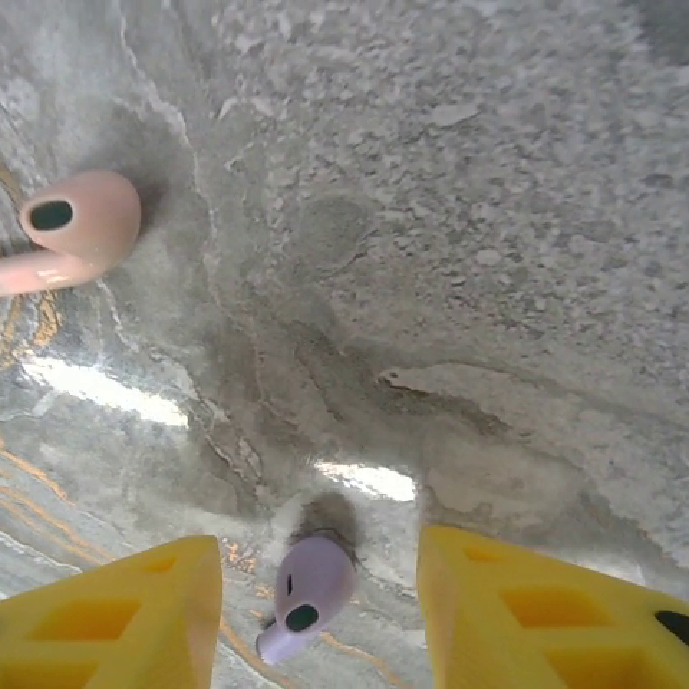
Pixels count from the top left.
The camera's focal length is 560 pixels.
Q1. Compared to the pink earbud at (85, 218), which way vertically is the lilac earbud at (315, 584) in the image, down or up?
A1. Down.

Q2. What's the horizontal direction, as seen in this image, that the pink earbud at (85, 218) should be moved to line up with the gripper?
A2. Right.

Q3. Which way, left or right, should the pink earbud at (85, 218) be dragged across the image to reach the lilac earbud at (315, 584)?
A3. Right.

